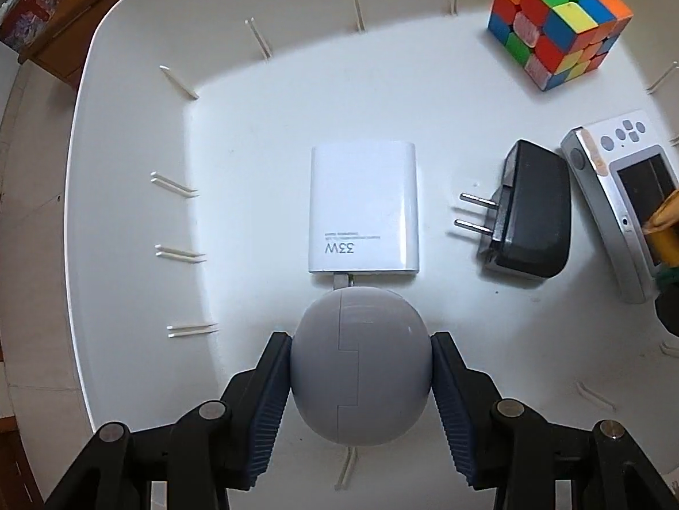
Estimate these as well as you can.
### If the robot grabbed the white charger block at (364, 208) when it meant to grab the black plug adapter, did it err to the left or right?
left

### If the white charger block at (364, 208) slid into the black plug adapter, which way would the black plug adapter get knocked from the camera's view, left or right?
right

